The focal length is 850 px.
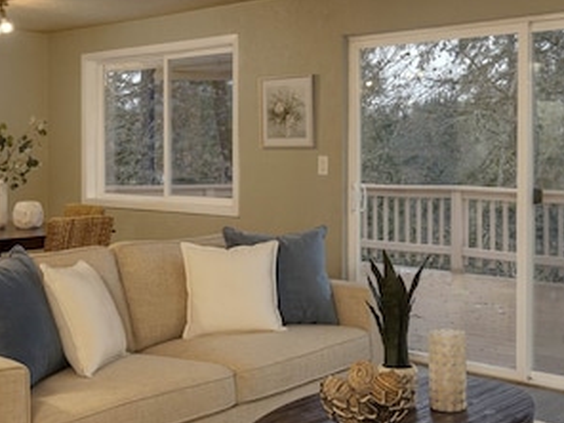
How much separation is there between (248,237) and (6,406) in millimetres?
1826

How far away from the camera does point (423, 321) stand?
5275 mm

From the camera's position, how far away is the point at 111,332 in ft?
10.7

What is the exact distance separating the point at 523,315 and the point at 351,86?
1.78m

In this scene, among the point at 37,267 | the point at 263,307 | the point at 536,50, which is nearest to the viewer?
the point at 37,267

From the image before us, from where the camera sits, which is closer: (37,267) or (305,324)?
(37,267)

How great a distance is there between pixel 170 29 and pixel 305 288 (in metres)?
3.15

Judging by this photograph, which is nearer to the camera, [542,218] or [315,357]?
[315,357]

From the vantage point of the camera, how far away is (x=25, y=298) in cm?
298

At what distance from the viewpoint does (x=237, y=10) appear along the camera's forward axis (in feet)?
19.6

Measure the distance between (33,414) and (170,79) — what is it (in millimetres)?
4376

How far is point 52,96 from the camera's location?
7.51 m

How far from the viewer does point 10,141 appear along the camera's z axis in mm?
5530

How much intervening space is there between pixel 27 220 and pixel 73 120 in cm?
209

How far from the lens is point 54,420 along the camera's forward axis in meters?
2.64

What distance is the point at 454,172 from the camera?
501cm

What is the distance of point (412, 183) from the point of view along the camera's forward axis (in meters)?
5.22

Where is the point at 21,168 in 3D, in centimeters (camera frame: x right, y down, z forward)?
(-216, -36, 705)

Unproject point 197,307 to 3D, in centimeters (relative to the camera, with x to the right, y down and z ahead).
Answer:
(-38, 43, 381)

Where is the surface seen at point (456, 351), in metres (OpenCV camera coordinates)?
(0.57, 0.46, 2.78)

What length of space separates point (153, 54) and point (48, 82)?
1.33 m

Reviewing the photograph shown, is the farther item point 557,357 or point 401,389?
point 557,357

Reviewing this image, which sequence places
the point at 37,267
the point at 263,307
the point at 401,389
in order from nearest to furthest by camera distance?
the point at 401,389 < the point at 37,267 < the point at 263,307
